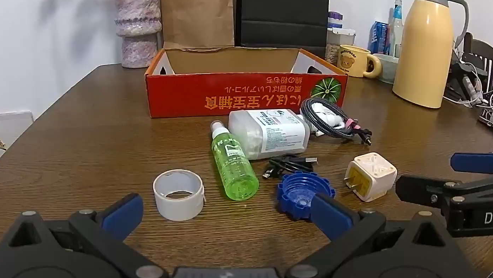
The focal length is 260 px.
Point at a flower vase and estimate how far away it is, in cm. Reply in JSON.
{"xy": [137, 3], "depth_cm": 59.4}
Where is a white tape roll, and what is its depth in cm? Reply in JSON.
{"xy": [175, 180], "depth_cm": 24.3}
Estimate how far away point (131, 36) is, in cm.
63.3
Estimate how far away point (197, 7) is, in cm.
67.3
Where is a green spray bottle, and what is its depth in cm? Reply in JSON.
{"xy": [239, 180], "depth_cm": 23.4}
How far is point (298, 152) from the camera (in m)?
0.31
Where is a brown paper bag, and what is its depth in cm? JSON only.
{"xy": [196, 1], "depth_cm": 66.8}
